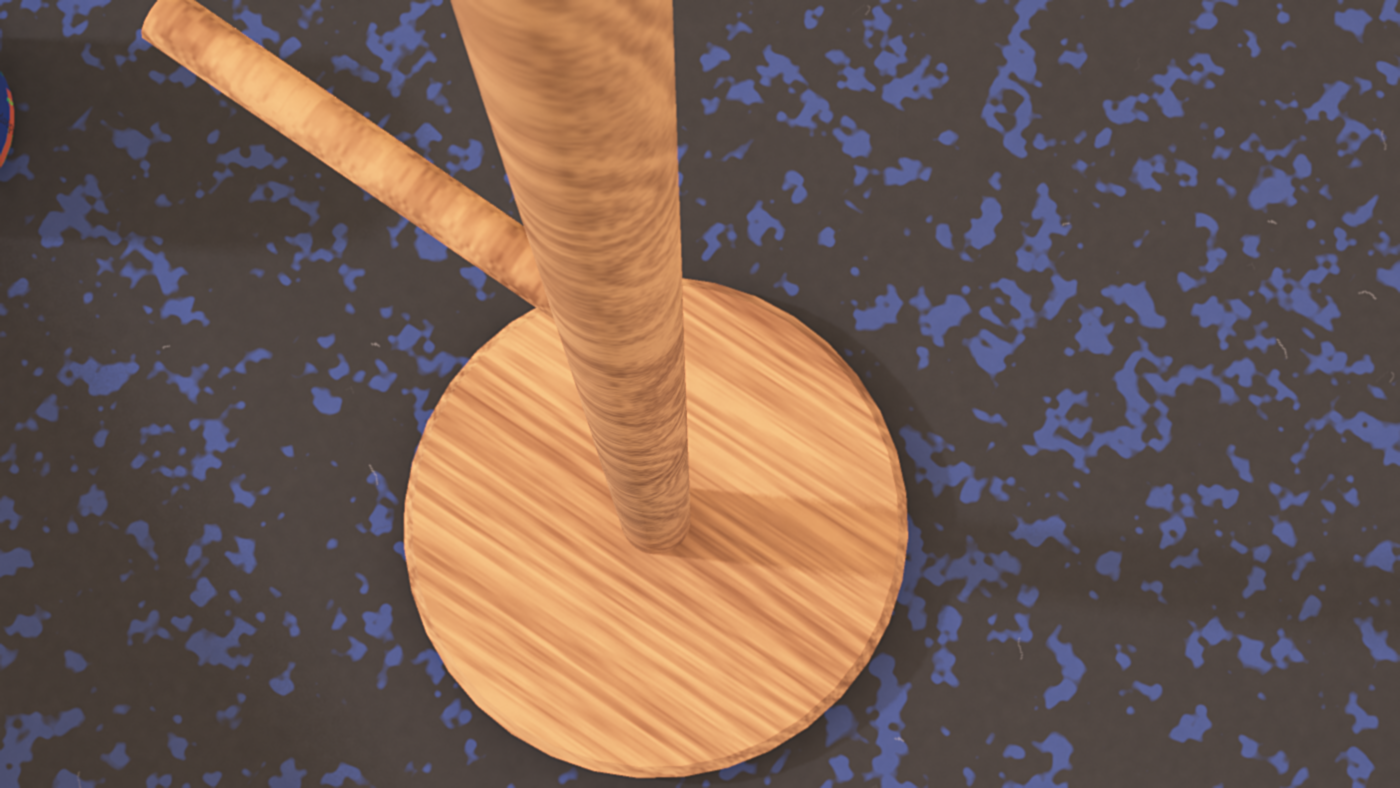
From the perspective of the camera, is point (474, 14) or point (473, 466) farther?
point (473, 466)

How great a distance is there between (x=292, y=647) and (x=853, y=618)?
164 mm

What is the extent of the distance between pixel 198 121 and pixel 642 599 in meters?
0.204

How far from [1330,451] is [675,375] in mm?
312

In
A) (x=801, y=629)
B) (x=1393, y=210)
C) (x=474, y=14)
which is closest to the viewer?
(x=474, y=14)

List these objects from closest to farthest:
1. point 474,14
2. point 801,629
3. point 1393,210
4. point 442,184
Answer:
point 474,14 → point 442,184 → point 801,629 → point 1393,210

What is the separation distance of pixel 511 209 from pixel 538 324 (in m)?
0.043

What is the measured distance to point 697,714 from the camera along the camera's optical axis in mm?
538

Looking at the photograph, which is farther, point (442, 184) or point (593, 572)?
point (593, 572)

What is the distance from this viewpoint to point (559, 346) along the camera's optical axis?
559mm

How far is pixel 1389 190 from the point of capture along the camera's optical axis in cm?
58.3

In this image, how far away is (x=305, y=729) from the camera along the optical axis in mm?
551

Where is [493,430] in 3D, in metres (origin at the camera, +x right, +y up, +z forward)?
(-0.060, -0.011, 0.554)

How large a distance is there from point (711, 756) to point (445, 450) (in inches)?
4.59

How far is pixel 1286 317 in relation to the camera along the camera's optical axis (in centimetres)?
57.5

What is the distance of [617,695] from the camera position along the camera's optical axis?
0.539 metres

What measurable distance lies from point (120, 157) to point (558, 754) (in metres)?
0.228

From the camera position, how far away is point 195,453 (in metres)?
0.567

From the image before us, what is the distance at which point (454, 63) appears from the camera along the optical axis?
1.937ft

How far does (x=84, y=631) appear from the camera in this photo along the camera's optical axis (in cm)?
55.6

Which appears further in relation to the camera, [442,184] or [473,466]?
[473,466]

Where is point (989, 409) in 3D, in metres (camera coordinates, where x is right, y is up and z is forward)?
(0.087, -0.005, 0.569)

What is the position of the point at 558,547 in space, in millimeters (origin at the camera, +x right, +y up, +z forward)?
(-41, -44, 547)
